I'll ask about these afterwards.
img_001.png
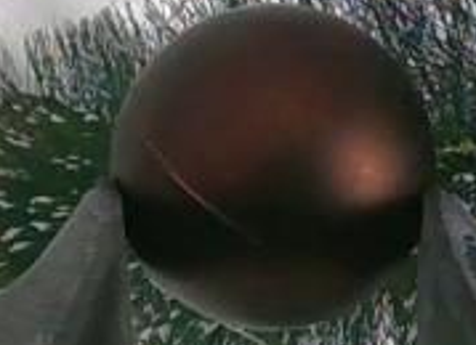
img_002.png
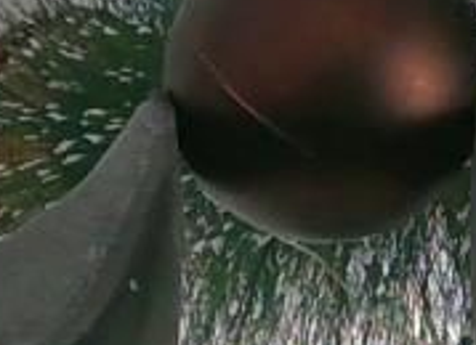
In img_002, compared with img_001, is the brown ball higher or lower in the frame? higher
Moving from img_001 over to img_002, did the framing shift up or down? down
